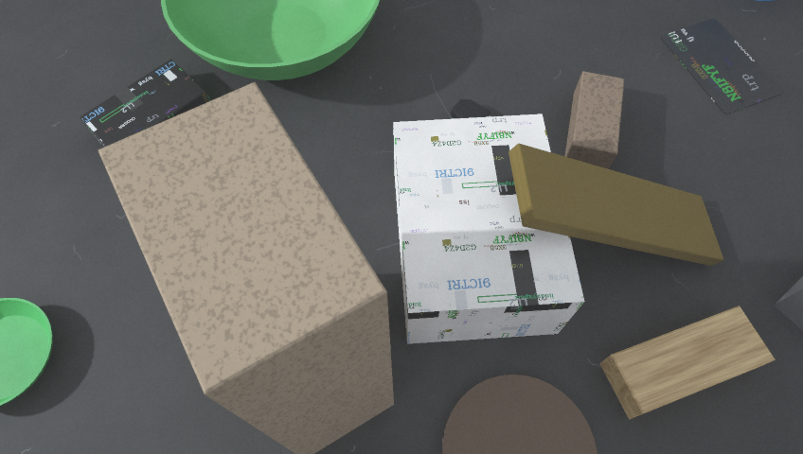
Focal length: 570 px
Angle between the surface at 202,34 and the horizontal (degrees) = 50
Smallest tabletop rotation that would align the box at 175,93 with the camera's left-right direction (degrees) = 45
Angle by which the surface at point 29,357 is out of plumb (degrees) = 90
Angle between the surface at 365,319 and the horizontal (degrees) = 90
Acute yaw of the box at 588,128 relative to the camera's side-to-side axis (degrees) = 76
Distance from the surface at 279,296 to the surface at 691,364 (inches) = 10.1
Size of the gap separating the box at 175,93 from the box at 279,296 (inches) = 5.7
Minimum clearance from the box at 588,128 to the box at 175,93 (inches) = 10.3
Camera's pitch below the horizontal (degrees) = 63
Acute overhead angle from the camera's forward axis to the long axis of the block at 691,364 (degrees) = 70
